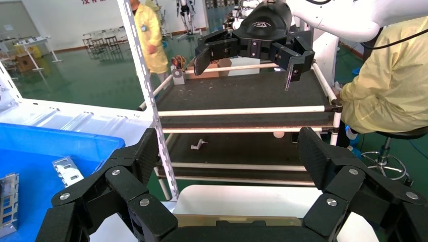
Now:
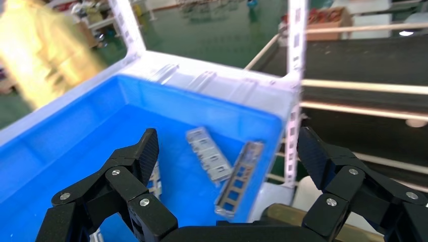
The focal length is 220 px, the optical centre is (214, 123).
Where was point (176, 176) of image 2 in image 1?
[39, 197]
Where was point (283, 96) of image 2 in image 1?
[146, 124]
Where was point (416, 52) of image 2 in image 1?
[268, 84]
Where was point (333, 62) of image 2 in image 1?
[214, 94]
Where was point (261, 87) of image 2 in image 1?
[129, 120]
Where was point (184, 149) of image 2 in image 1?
[49, 176]
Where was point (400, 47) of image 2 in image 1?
[257, 80]
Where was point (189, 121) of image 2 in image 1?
[57, 154]
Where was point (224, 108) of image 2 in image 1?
[83, 138]
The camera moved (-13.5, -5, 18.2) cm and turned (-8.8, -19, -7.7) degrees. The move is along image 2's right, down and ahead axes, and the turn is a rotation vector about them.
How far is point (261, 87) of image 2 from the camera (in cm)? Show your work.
Match in image 1: (129, 120)
Lens distortion: small
Without the rotation = (129, 120) rotated by (8.8, 19, 7.7) degrees = (208, 81)
Shift in x = 208 - 261 = -53 px
Pixels from centre = 208 - 214 = -6 px
Depth = (focal length × move right - pixels from centre × move ahead) / shift = (220 × (-13.5) - (-6) × 18.2) / (-53) = (-2970 - (-109.2)) / (-53) = -2860.8 / (-53) = 54.0 cm
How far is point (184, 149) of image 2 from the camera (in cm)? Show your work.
Match in image 1: (49, 176)
Lens distortion: small
Without the rotation = (49, 176) rotated by (8.8, 19, 7.7) degrees = (142, 121)
Shift in x = 142 - 184 = -42 px
Pixels from centre = 142 - 214 = -72 px
Depth = (focal length × move right - pixels from centre × move ahead) / shift = (220 × (-13.5) - (-72) × 18.2) / (-42) = (-2970 - (-1310.4)) / (-42) = -1659.6 / (-42) = 39.5 cm
